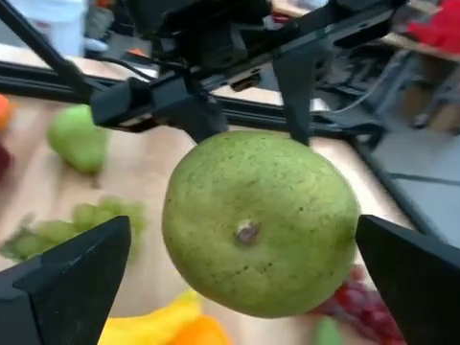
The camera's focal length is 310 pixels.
[request] After mirroring the image left-to-right, on which side of the gripper, left or right, would the pear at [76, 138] sit?
[reply] right
[request] Would telling the robot to swing its gripper leftward in the camera frame send it away from it or toward it, with respect to the pear?
[reply] toward it
[request] Making a collage where they overlap and the real depth order is kept, which of the pear or the green round fruit at [262, 209] goes behind?
[reply] the pear
[request] Towing the pear and the green round fruit at [262, 209] away from the lens together, is the pear the trailing one?
[reply] no
